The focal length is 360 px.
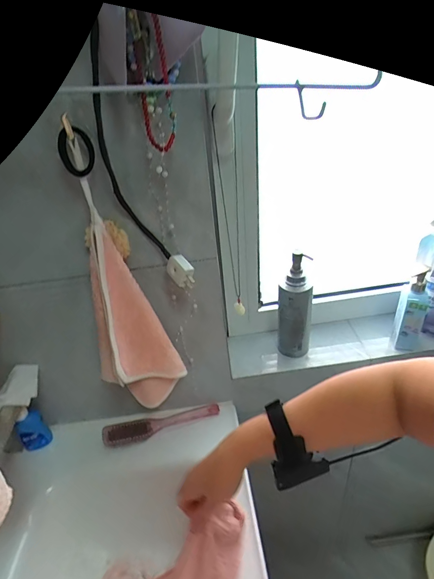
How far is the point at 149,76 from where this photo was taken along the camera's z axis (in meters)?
0.42

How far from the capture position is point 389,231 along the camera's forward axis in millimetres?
787

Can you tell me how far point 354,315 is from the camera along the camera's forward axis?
854 mm

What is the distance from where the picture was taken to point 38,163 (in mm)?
513

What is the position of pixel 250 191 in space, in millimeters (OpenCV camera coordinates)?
(57, -165, 606)

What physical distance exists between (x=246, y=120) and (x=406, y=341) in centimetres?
55.9

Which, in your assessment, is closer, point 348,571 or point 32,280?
point 32,280

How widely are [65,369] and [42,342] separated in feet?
0.25

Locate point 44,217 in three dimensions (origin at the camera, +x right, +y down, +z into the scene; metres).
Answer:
(-0.267, -0.111, 0.559)

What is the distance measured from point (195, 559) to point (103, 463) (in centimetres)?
38.2

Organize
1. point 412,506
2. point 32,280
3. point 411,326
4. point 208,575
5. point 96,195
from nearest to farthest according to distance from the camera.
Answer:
point 208,575 < point 96,195 < point 32,280 < point 411,326 < point 412,506

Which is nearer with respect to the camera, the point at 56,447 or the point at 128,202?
the point at 128,202

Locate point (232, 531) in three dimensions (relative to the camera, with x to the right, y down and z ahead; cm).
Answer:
(2.1, 33.2, 49.5)

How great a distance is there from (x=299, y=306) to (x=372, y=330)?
11.49 inches

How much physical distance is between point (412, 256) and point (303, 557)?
39.07 inches

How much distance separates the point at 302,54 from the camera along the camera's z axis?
395 millimetres

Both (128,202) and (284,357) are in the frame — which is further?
(284,357)

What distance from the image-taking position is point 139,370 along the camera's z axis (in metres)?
0.59

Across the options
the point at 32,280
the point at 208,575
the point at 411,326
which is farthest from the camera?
the point at 411,326

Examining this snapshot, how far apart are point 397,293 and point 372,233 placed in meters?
0.15

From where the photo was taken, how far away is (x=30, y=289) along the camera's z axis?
1.970 ft

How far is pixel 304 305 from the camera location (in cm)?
69.1

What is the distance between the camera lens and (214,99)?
1.501 ft
